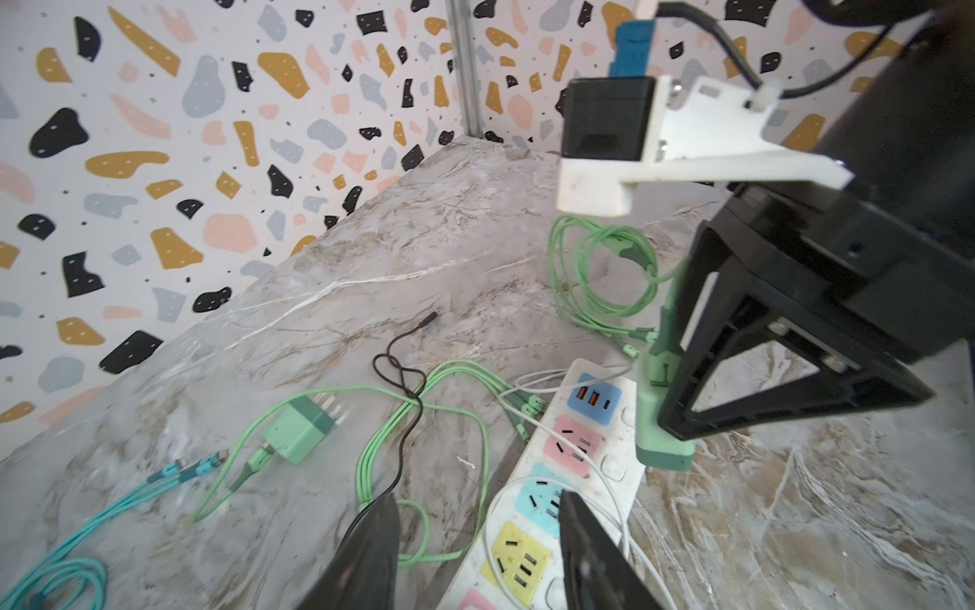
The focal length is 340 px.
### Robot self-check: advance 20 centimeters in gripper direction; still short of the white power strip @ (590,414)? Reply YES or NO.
NO

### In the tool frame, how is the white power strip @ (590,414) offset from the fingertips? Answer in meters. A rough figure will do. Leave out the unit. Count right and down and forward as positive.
(0.09, 0.10, 0.14)

